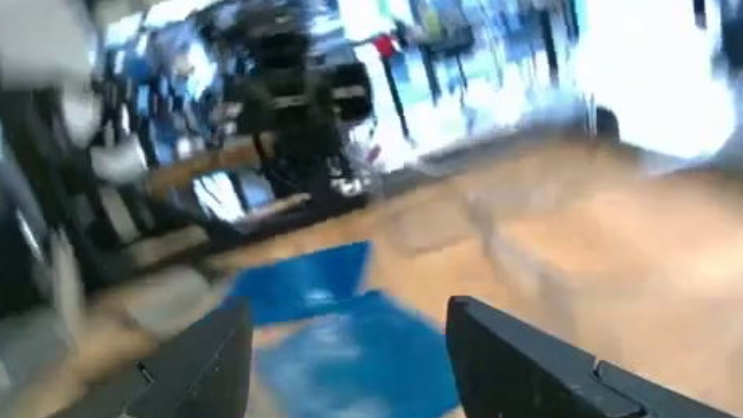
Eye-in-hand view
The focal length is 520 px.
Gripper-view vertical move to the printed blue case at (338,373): Down.
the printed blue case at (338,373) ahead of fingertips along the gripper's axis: 0.253 m.
